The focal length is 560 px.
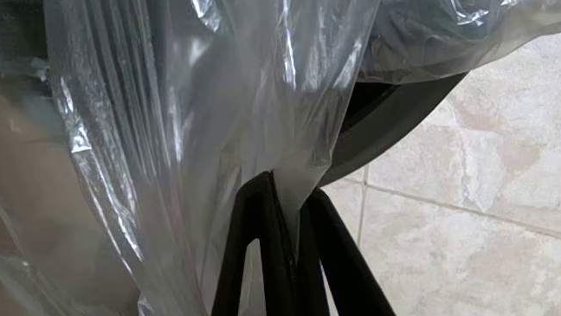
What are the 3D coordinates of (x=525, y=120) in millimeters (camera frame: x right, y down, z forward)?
(182, -27, 434)

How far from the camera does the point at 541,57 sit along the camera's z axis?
16.20 inches

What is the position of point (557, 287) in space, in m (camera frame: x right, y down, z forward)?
(0.235, 0.111, 0.482)

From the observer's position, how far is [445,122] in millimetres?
464

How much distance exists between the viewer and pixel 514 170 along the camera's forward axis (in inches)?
17.90

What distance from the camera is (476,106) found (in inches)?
17.59

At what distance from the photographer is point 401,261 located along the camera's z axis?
54.3 centimetres

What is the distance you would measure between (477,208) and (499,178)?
0.034m

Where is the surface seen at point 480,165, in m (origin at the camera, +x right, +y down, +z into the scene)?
(0.161, 0.007, 0.466)

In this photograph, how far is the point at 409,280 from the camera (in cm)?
54.9

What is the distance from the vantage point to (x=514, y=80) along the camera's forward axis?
42.5 cm

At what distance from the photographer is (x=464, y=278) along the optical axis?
51.9 centimetres

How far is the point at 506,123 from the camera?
17.41 inches
